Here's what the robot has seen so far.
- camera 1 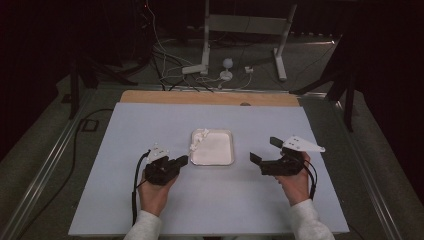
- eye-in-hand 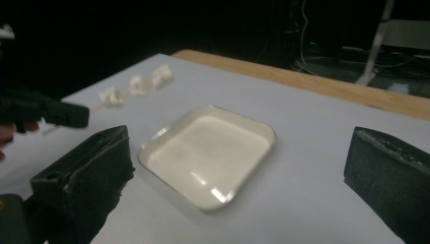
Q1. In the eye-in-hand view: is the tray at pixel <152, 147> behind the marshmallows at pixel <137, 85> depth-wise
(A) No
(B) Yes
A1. B

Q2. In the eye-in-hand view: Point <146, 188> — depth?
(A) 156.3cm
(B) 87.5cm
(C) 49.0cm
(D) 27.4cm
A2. D

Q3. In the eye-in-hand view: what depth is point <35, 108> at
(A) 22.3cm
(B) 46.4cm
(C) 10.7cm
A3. A

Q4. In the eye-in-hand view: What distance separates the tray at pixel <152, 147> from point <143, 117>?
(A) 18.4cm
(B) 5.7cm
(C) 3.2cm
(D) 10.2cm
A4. D

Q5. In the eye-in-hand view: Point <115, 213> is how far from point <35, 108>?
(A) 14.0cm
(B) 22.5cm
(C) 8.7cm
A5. A

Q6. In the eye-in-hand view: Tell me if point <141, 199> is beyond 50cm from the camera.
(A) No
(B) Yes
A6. A

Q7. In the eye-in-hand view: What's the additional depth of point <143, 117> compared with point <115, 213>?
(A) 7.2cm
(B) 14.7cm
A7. B

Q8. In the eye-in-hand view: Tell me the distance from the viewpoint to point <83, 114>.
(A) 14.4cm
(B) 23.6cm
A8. B

